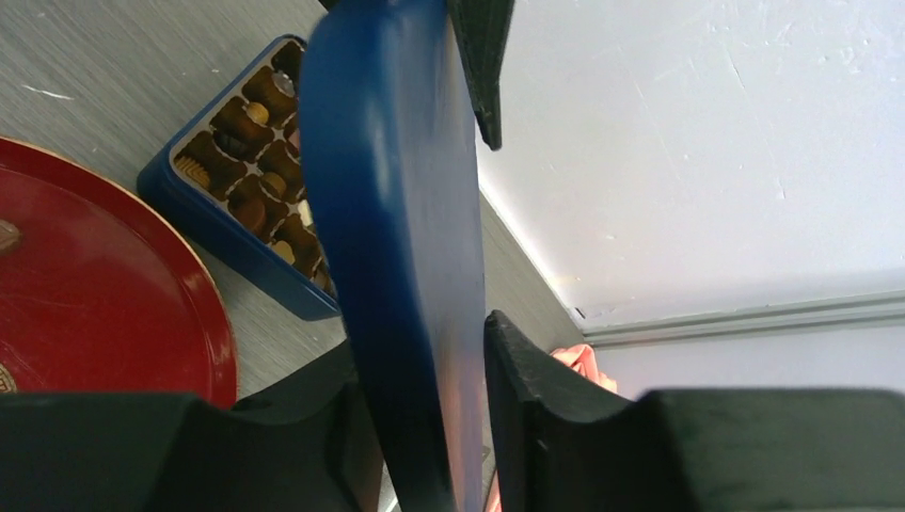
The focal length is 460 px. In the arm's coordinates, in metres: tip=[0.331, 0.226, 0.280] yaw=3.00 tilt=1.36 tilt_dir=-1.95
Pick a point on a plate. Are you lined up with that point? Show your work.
Plate: at (114, 322)
Going straight down, the gripper lands at: (160, 384)
Offset right in the image ≈ -0.034 m
Offset up in the image ≈ 0.036 m
Image right, in the arm's axes = (cos(yaw), sin(yaw)) = (cos(3.00), sin(3.00)) = (-0.990, 0.141)
Image up, in the arm's axes = (-sin(yaw), cos(yaw)) = (-0.141, -0.990)
Move = offset right * image right + offset up * image up = -0.034 * (-0.990, 0.141) + 0.036 * (-0.141, -0.990) = (0.029, -0.040) m
Target = tip + move = (0.331, 0.226) + (0.029, -0.040) = (0.360, 0.186) m
Distance to move = sqrt(0.029^2 + (-0.040)^2) = 0.049 m
Lined up (within 0.02 m)? 0.049 >= 0.02, so no
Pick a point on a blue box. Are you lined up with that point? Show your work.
Blue box: at (221, 181)
Going straight down, the gripper lands at: (160, 384)
Offset right in the image ≈ 0.001 m
Offset up in the image ≈ 0.145 m
Image right, in the arm's axes = (cos(yaw), sin(yaw)) = (cos(3.00), sin(3.00)) = (-0.990, 0.141)
Image up, in the arm's axes = (-sin(yaw), cos(yaw)) = (-0.141, -0.990)
Move = offset right * image right + offset up * image up = 0.001 * (-0.990, 0.141) + 0.145 * (-0.141, -0.990) = (-0.021, -0.143) m
Target = tip + move = (0.331, 0.226) + (-0.021, -0.143) = (0.310, 0.083) m
Distance to move = sqrt((-0.021)^2 + (-0.143)^2) = 0.145 m
Lined up (within 0.02 m)? 0.145 >= 0.02, so no
